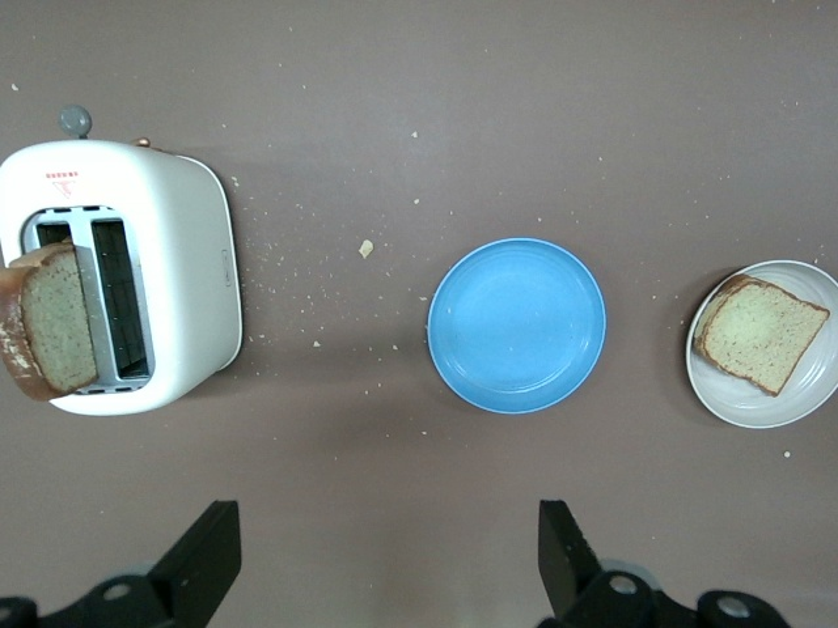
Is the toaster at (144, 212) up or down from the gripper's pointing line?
up
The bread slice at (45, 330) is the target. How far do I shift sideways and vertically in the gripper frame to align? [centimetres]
25.6cm to the left and 3.8cm up
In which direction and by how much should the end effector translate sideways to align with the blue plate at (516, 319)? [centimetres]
11.6cm to the right
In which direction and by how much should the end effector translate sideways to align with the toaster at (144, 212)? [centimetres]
20.7cm to the left
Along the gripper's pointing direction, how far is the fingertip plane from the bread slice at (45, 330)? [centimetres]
19.3cm
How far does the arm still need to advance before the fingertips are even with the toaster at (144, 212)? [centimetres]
24.1cm
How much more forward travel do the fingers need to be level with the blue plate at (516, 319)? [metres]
0.420m
